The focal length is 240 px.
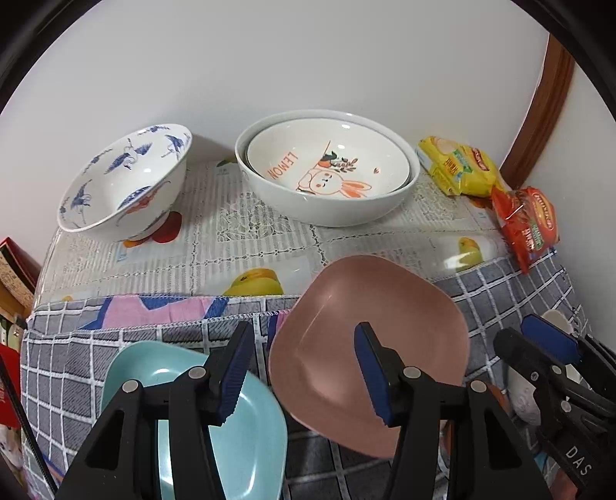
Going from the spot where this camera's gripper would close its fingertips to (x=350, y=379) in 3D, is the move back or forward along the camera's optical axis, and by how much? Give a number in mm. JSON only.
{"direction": "forward", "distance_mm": 30}

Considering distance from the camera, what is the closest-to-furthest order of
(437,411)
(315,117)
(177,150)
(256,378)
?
1. (437,411)
2. (256,378)
3. (177,150)
4. (315,117)

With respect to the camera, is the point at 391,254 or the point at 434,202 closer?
the point at 391,254

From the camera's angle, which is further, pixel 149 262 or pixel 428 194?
pixel 428 194

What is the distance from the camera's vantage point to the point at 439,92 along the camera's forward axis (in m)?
0.260

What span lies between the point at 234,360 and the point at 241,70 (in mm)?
312

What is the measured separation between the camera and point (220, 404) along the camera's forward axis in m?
0.064

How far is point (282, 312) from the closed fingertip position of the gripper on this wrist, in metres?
0.059

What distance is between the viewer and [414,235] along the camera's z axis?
0.237 m

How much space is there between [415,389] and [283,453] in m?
0.098

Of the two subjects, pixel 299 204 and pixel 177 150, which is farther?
pixel 177 150

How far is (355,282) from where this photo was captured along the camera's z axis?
19.3 cm

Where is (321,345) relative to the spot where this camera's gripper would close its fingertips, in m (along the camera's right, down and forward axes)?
(0.013, 0.024, 0.041)

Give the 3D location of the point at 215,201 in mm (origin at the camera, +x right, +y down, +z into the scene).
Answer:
(-106, -79, 261)

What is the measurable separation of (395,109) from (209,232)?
1.070 ft

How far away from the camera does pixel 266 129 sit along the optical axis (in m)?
0.250

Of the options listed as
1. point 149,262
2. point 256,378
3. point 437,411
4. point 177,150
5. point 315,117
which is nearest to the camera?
point 437,411

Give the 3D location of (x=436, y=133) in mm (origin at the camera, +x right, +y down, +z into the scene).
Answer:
(242, -245, 332)

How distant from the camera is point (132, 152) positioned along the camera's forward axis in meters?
0.229

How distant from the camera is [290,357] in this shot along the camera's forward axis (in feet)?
0.524

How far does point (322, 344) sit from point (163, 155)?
292 millimetres

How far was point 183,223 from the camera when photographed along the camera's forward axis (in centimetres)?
24.2

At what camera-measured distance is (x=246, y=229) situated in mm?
237

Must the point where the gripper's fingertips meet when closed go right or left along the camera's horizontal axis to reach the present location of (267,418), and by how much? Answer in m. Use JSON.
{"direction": "left", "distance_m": 0.023}

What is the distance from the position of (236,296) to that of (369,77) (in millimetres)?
329

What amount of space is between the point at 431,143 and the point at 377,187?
0.488 feet

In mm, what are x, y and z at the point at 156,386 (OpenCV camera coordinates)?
(-55, 44, 67)
